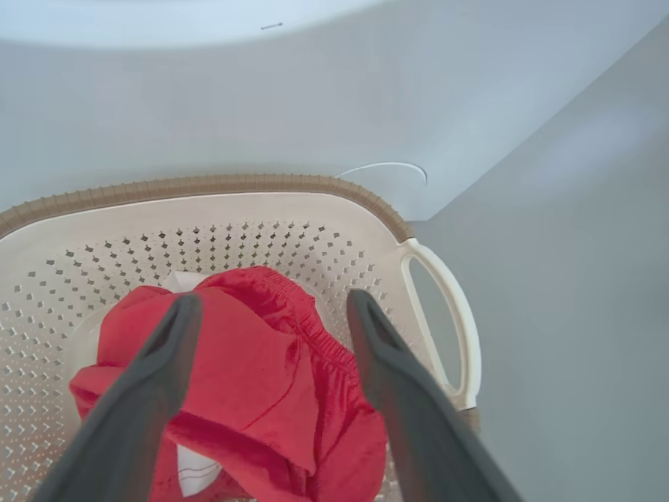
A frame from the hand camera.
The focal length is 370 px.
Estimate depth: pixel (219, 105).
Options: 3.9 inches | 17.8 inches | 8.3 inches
8.3 inches
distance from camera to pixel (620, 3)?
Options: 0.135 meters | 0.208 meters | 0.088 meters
0.208 meters
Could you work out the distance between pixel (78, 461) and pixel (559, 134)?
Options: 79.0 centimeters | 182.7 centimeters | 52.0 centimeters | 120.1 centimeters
79.0 centimeters
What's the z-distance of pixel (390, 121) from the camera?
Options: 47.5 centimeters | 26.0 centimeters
26.0 centimeters
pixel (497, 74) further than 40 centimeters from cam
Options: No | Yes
No
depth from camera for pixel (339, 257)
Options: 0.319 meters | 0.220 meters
0.319 meters
